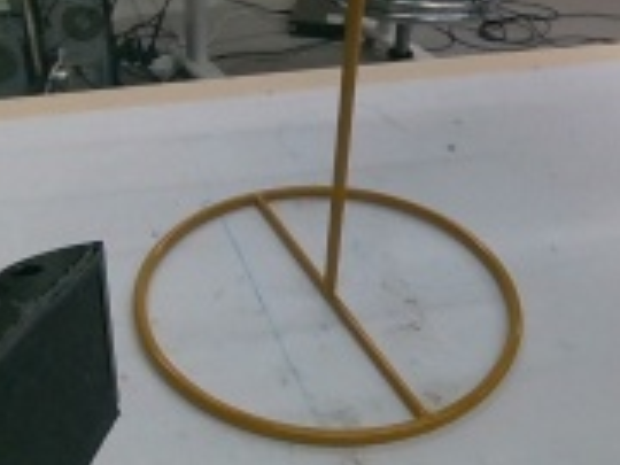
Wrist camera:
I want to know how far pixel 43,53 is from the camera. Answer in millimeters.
1561
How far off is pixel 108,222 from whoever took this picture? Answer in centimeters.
35.9
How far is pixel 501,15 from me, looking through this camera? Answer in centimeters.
251.6
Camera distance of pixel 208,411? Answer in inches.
10.4
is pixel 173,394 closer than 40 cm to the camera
Yes.
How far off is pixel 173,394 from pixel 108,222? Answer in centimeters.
11.8
